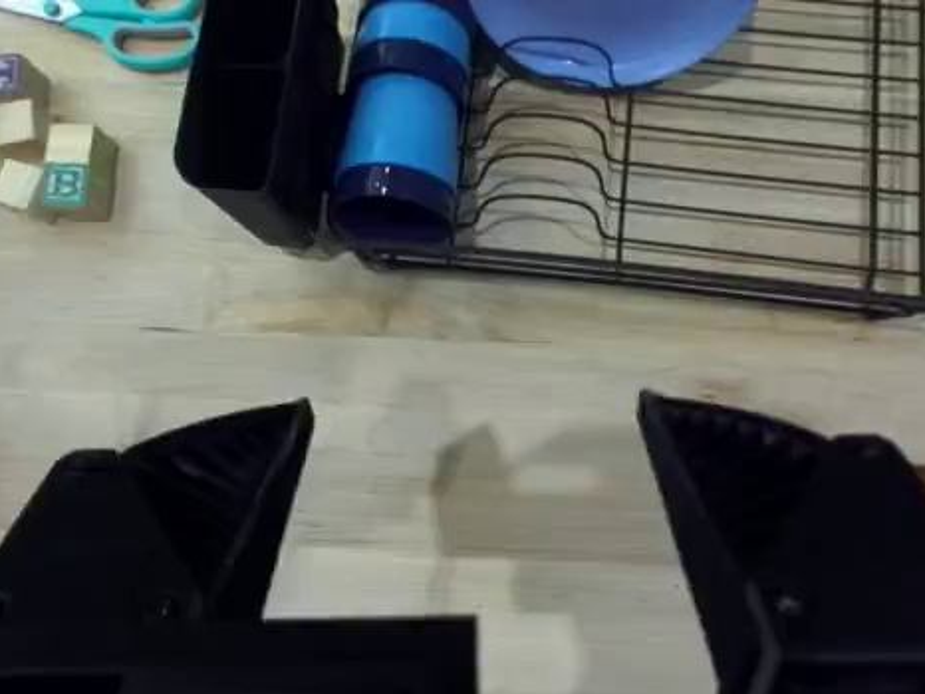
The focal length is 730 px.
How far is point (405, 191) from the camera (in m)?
0.406
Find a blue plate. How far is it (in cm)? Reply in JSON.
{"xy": [596, 42], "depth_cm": 47.2}
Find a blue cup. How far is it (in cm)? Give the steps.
Location: (397, 219)
Edge pixels: (352, 116), (459, 126)
Size in the image = √((459 − 352)² + (126 − 116)²) = 107 px
Real size ≈ 6.4 cm
Depth = focal length × real size ÷ size in the image = 730 × 6.4 ÷ 107 = 43.7 cm
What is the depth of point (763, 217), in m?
0.489
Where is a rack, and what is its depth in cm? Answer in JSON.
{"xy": [781, 179], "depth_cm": 49.4}
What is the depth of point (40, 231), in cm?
51.0
